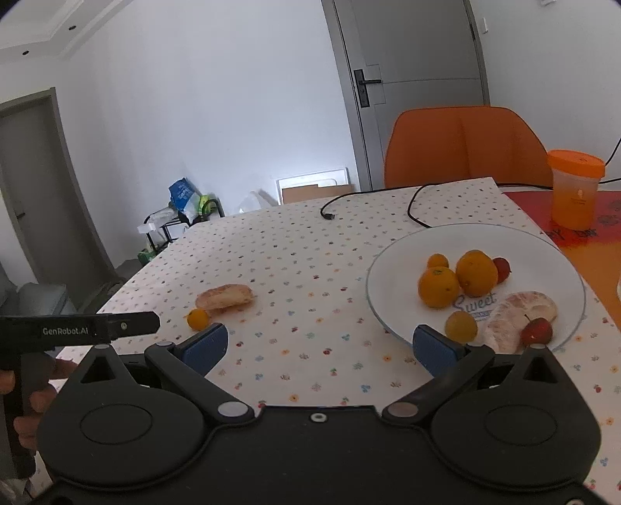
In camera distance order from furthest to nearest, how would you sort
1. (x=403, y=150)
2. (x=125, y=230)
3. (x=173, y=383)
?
(x=125, y=230)
(x=403, y=150)
(x=173, y=383)

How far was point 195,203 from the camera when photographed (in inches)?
72.90

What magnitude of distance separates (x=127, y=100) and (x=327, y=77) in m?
1.57

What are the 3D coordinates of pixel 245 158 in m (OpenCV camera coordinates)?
(-0.486, -0.651, 1.801)

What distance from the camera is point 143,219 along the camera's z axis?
2173 mm

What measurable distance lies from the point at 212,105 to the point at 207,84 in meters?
0.16

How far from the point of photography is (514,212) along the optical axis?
0.38 metres

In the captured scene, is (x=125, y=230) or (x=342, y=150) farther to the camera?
(x=125, y=230)

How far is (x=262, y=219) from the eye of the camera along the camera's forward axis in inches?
22.54

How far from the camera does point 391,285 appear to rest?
266 millimetres

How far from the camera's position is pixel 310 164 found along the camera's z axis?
1753 millimetres

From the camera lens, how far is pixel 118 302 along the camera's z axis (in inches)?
15.58

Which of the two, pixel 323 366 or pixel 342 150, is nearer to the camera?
pixel 323 366

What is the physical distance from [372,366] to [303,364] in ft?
0.19

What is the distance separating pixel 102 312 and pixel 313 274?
365 mm

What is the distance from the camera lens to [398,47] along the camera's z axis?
1.29 m

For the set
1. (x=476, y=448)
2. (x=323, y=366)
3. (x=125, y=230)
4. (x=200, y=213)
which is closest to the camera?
(x=476, y=448)

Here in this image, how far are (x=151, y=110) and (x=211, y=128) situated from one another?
1.850ft

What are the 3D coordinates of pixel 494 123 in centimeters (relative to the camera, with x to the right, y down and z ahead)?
(47.4, -36.2, 62.2)

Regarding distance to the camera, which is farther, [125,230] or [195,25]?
[125,230]

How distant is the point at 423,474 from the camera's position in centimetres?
3.7

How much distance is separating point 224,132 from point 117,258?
172.9 cm

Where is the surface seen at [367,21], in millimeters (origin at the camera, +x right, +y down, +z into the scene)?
(273, -1342, 1231)
